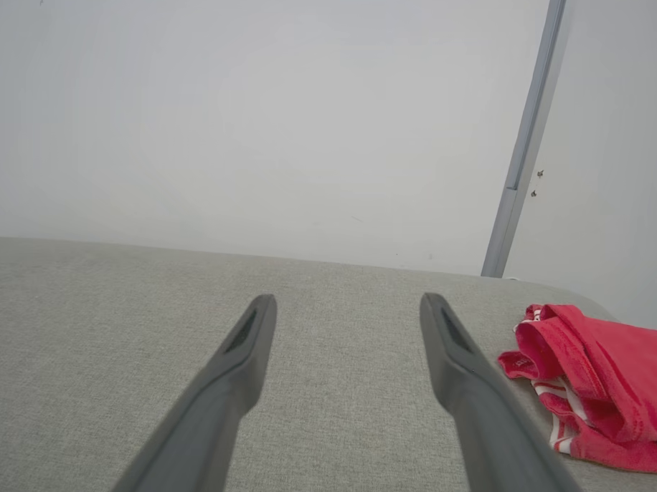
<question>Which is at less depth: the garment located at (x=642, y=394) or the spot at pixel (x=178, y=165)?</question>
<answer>garment located at (x=642, y=394)</answer>
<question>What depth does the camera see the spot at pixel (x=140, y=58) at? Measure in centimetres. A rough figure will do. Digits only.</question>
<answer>57</answer>
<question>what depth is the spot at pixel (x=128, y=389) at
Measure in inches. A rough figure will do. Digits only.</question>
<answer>11</answer>
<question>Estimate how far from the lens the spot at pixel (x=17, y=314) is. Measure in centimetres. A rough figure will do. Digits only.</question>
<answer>35</answer>
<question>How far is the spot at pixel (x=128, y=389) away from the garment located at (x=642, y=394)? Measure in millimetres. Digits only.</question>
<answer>363</answer>
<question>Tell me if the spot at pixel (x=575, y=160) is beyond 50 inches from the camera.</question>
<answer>nope</answer>
